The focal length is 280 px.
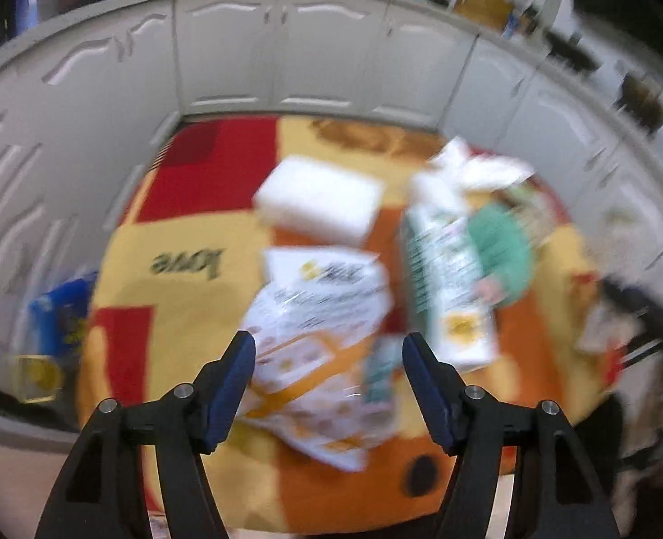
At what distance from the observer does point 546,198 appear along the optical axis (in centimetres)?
33.9

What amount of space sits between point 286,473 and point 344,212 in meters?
0.17

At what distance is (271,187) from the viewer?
0.648ft

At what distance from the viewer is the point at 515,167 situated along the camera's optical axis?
271 mm

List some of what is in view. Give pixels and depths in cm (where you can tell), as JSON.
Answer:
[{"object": "blue bag", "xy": [57, 319]}, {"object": "white foam block", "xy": [319, 201], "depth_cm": 19.5}, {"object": "milk carton", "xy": [450, 292], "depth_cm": 15.9}, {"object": "green cloth", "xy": [508, 251], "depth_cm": 15.8}]

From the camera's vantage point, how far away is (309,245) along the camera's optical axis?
0.21 meters

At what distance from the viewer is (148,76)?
0.63 meters

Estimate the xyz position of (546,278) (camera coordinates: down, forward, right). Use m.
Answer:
(0.009, 0.240, 0.238)

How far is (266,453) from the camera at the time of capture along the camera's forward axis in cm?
12.8

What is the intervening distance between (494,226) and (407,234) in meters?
0.07

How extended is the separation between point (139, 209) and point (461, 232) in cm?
27.2

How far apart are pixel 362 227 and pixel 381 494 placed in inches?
6.91

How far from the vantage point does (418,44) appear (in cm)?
89.8

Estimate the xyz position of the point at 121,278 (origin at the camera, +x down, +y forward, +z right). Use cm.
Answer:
(0.7, 16.7, -15.9)

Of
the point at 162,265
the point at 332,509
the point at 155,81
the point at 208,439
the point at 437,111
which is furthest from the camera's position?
the point at 437,111

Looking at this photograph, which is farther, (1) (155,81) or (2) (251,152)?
(1) (155,81)

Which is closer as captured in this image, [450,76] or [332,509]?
[332,509]

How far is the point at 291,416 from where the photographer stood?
0.399 feet
